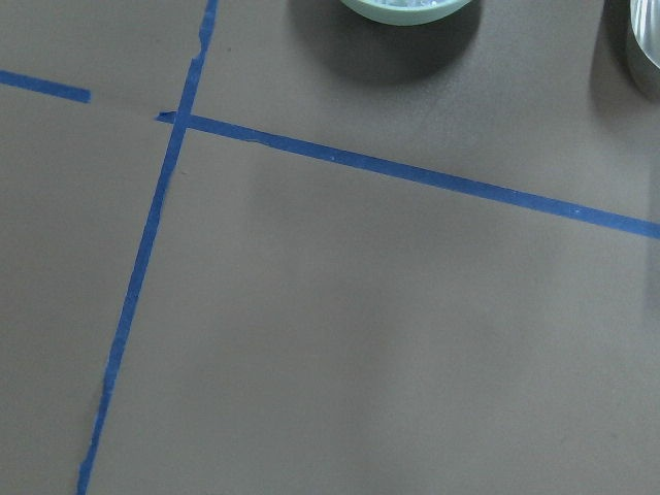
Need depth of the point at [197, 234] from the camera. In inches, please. ~13.3in
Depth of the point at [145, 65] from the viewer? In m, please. ~0.348m
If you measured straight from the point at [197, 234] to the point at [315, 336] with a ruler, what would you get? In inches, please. ~4.3in
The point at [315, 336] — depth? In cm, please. ~33.0cm
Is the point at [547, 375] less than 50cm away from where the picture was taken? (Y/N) Y
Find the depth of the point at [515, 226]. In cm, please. ~32.3cm
